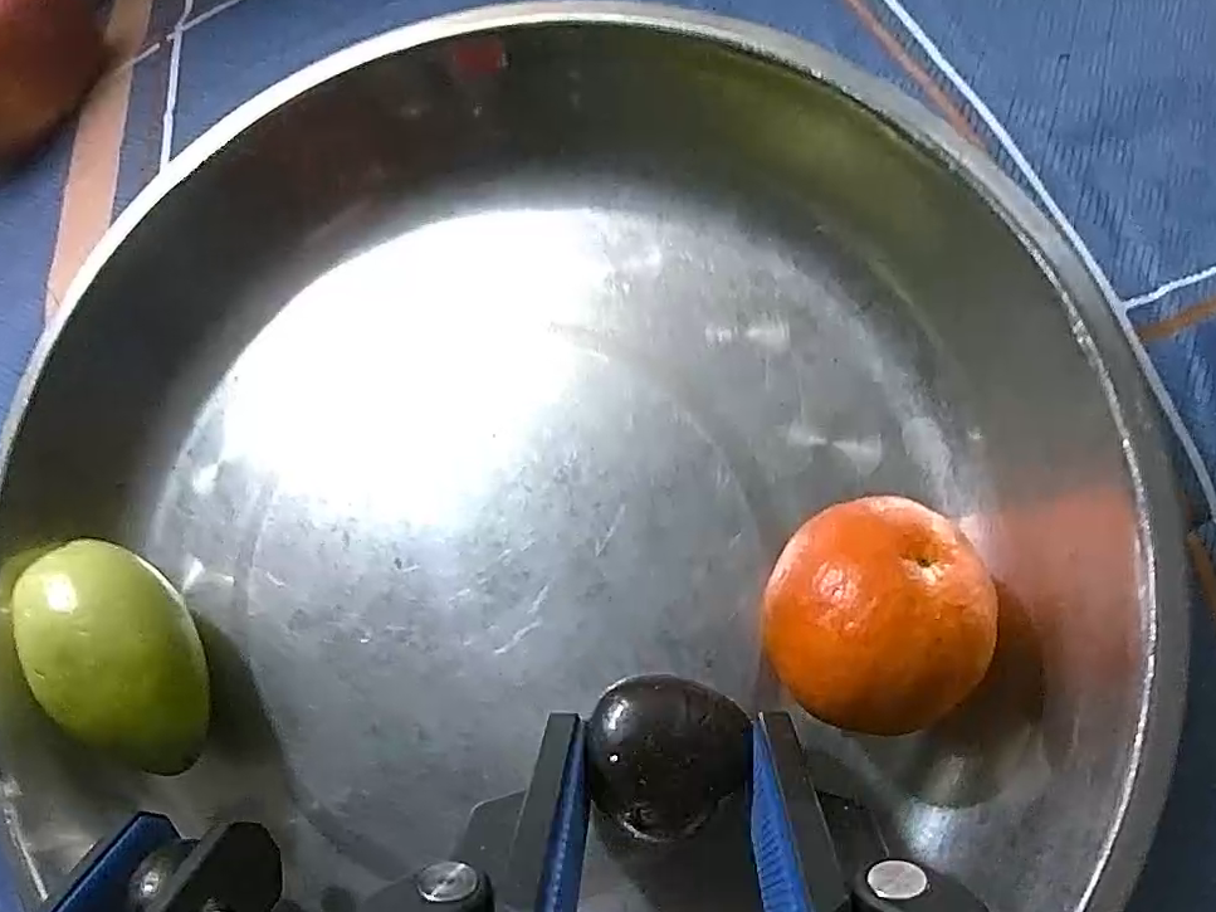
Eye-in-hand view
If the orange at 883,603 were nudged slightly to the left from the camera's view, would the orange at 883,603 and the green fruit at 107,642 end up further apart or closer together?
closer together
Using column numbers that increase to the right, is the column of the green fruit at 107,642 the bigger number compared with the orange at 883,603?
no
